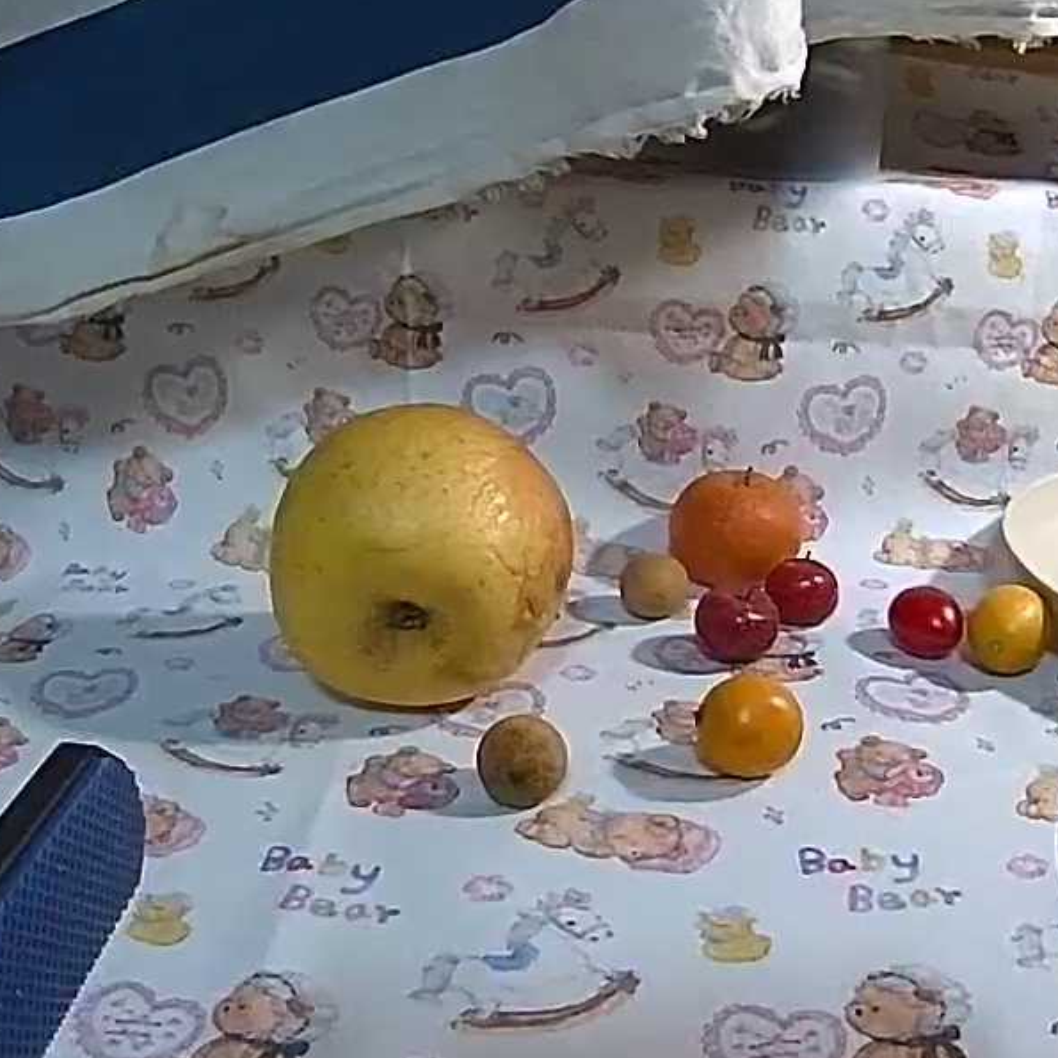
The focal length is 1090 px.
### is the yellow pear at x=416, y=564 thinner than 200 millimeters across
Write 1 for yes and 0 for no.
1

